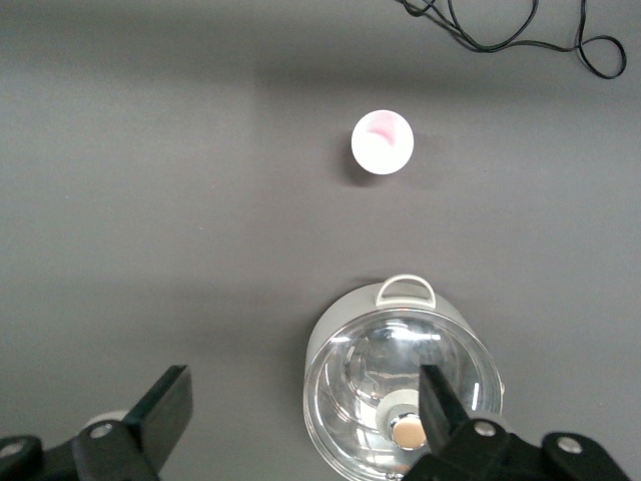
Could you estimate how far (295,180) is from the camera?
0.57 meters

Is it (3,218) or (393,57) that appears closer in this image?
(393,57)

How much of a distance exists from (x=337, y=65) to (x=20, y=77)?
456mm

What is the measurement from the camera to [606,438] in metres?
0.61

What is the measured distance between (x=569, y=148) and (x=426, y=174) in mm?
207

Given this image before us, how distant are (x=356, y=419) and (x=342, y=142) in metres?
0.40

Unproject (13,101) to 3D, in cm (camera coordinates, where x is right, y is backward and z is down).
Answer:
(-45.1, -55.9, -20.4)

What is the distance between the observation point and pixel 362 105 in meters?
0.55

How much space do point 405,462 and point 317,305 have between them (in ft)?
0.79

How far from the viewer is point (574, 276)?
1.886ft

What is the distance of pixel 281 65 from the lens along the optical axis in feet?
1.79

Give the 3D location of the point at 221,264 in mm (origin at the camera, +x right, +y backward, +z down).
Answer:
(-153, -585, 33)

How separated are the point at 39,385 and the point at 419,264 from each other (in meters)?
0.63

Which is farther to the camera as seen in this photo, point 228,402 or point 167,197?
point 228,402

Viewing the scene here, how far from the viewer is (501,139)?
552 mm

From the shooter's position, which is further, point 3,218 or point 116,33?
point 3,218

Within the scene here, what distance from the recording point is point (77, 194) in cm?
57.5

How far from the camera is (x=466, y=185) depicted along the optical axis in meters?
0.56

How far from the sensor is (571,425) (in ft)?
1.99

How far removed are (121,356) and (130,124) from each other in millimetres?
356

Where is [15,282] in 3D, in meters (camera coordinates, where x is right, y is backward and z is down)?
(-0.478, -0.595, 0.062)
